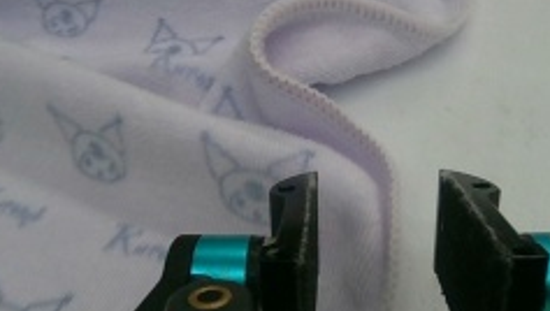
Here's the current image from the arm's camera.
the spot at pixel (12, 96)/the spot at pixel (98, 237) farther from lens:
The spot at pixel (12, 96)
camera range to the spot at pixel (221, 105):
17 cm
the spot at pixel (221, 105) ↔ the spot at pixel (98, 237) distance:
6 cm
distance between the spot at pixel (147, 54) and the spot at pixel (386, 26):
9 cm
the spot at pixel (147, 54) depth:
19 cm
estimated depth of the spot at pixel (386, 26):
18 cm
the spot at pixel (15, 19) depth:
22 cm
